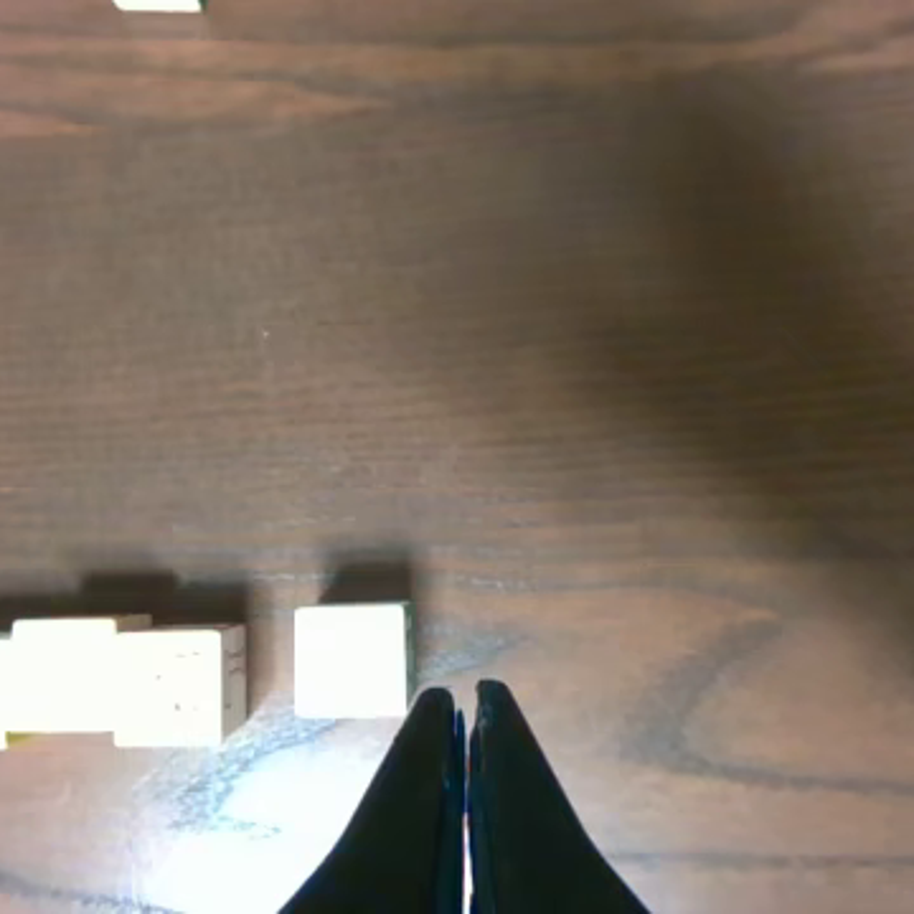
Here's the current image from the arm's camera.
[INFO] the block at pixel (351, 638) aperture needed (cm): 3.1
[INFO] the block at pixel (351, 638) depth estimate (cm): 22.6
